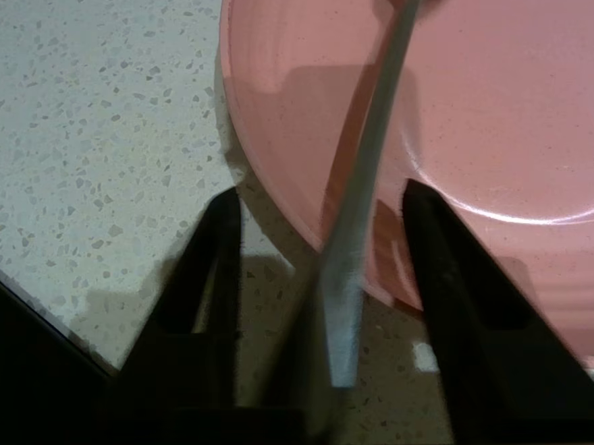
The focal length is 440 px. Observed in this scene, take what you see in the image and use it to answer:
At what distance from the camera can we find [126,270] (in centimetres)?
15.4

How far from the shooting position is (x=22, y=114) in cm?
17.6

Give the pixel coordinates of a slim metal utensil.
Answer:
(366, 160)

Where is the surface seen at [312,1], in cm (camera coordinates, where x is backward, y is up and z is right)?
(-15.8, 8.0, 0.6)

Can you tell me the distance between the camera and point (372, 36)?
6.22 inches

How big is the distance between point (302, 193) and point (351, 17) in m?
0.07

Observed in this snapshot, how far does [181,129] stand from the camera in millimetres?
165

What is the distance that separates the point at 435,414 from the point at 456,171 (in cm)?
7.8

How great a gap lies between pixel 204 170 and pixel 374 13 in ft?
0.28

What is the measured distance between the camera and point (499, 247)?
13.9cm

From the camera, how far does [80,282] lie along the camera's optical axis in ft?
0.51

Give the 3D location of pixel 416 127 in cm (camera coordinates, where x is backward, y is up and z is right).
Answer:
(-15.1, 3.3, 4.0)

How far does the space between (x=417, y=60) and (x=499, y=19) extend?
0.109ft

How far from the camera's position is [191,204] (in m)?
0.16

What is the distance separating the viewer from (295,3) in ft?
0.51

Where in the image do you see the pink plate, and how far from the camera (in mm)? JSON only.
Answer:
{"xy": [528, 112], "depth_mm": 150}
